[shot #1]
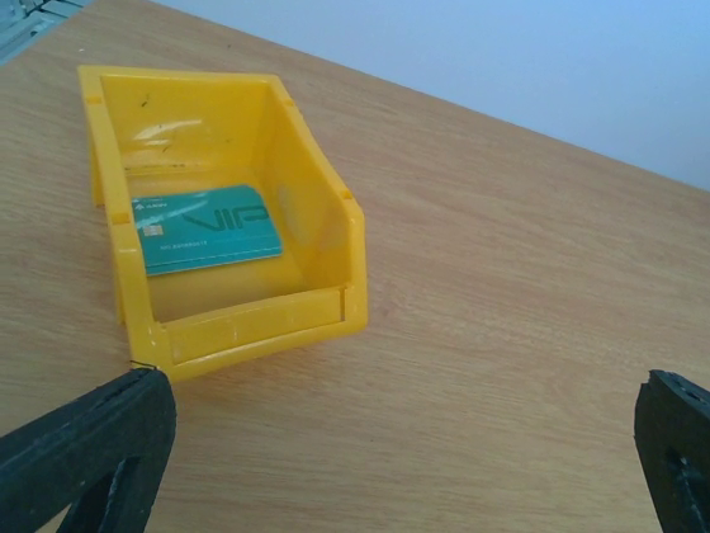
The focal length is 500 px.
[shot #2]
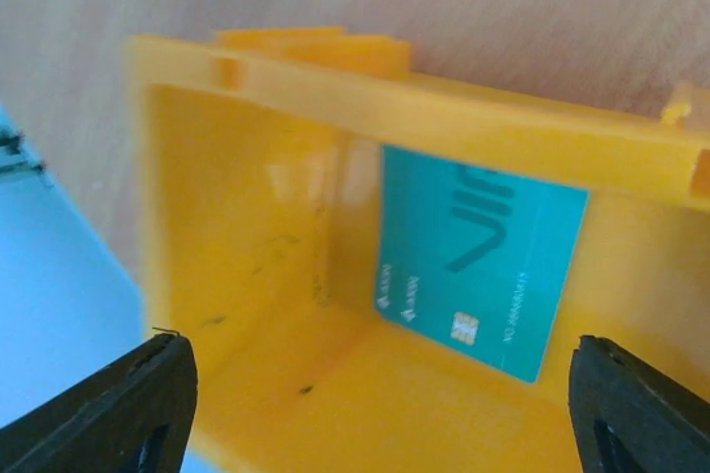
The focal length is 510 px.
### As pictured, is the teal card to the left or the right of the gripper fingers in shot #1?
Left

